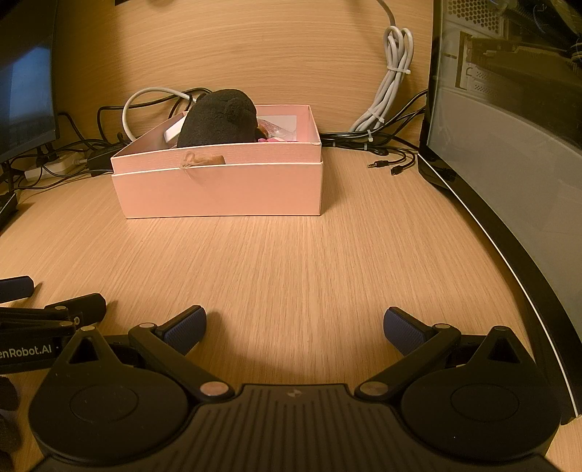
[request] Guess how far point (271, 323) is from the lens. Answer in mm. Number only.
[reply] 158
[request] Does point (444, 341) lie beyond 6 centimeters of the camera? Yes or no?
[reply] yes
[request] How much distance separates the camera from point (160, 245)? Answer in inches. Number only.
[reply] 9
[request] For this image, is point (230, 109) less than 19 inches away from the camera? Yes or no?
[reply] yes
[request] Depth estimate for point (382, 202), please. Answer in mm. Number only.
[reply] 264
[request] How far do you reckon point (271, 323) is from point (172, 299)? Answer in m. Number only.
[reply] 0.07
